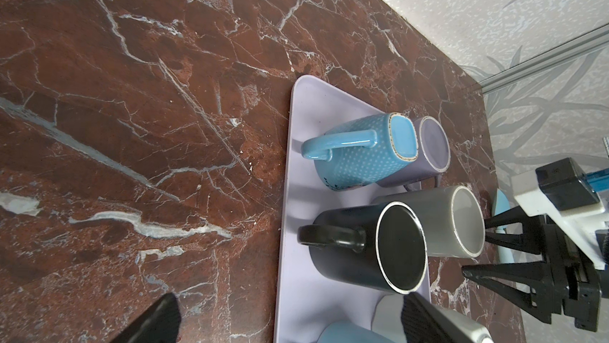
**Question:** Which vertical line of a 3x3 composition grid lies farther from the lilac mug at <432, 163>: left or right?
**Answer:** Left

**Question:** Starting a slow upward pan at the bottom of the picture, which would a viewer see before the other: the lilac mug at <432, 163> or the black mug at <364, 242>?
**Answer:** The black mug

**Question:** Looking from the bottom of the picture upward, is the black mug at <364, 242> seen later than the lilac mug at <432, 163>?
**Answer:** No

